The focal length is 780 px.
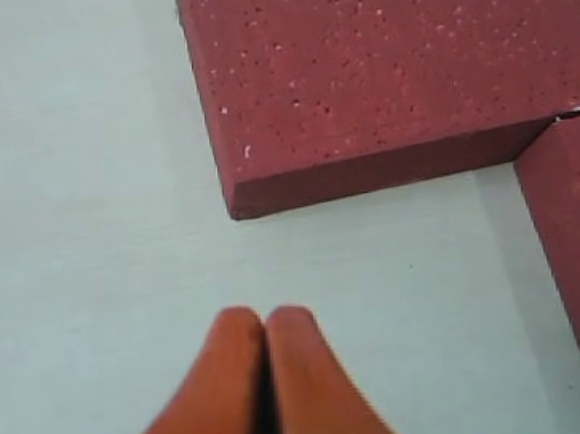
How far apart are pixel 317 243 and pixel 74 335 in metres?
0.103

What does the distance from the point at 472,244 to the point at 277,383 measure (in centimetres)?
24.9

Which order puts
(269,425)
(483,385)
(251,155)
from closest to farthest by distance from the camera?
(269,425), (251,155), (483,385)

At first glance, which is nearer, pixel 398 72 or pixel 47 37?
pixel 398 72

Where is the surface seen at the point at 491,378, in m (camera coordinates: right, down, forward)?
(0.078, 0.062, 0.316)

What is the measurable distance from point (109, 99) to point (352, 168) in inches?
4.47

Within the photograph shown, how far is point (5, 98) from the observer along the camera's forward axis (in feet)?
1.086

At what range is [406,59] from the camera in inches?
11.77

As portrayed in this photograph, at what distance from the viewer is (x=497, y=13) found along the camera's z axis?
0.309 meters

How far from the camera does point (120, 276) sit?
1.026 feet

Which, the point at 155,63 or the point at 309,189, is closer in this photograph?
the point at 309,189

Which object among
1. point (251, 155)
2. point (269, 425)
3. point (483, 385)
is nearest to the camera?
point (269, 425)

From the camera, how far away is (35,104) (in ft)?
1.087

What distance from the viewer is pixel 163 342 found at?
30.7 cm

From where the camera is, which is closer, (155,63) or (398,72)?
(398,72)

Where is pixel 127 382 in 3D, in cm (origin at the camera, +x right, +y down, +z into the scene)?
(-6.2, 6.2, 30.1)

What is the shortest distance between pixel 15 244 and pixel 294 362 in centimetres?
24.1

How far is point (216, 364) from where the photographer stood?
98 millimetres

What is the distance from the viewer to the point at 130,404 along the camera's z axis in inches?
11.77

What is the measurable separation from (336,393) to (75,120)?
0.873 ft

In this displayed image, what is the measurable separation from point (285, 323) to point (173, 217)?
0.217 meters

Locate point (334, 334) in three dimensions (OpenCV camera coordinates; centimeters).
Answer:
(1.7, 4.6, 31.5)

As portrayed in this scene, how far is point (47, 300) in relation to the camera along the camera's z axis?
0.307 metres
